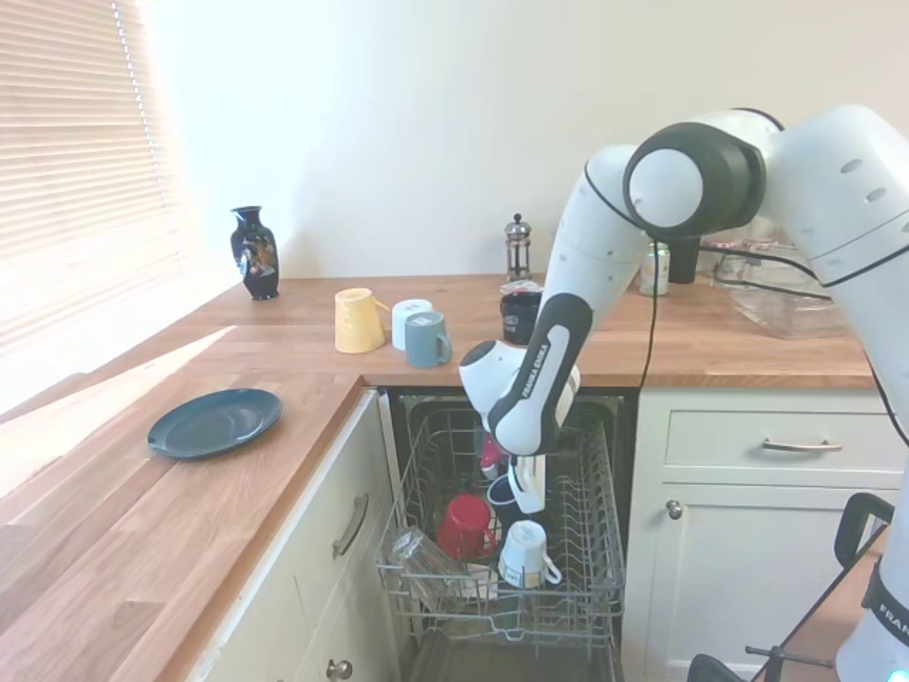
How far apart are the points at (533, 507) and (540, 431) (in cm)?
18.5
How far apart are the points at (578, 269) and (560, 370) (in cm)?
12.7
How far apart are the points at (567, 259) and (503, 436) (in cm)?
25.6
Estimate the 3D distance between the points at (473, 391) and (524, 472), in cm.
14.6
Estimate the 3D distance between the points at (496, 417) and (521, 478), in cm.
14.5
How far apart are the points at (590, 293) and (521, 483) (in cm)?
33.7
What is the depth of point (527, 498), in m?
0.87
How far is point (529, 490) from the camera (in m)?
0.86
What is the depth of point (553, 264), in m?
0.70
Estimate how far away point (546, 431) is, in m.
0.75
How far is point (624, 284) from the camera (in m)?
0.69
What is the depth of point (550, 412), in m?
0.74
